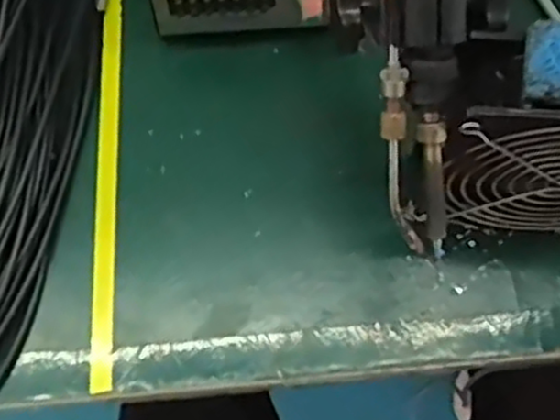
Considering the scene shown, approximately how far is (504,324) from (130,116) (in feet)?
0.756

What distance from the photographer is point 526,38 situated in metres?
0.288

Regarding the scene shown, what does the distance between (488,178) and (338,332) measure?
0.348 ft

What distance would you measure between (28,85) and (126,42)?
0.065 m

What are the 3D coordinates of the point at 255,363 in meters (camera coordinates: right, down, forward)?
(-0.012, 0.075, 0.365)

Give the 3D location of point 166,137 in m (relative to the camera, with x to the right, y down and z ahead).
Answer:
(-0.064, -0.041, 0.412)

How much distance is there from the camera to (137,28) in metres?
0.431

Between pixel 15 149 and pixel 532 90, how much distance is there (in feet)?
0.842

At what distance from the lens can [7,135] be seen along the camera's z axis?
0.382m

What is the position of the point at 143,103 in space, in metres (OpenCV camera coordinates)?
(-0.078, -0.062, 0.417)

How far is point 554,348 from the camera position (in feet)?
1.217

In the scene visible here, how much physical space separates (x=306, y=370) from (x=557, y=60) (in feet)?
0.615

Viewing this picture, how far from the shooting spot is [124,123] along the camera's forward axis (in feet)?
1.361

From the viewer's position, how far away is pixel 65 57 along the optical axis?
16.14 inches

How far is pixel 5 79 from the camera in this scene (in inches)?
15.47

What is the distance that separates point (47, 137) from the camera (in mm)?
393

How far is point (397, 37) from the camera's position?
0.281m
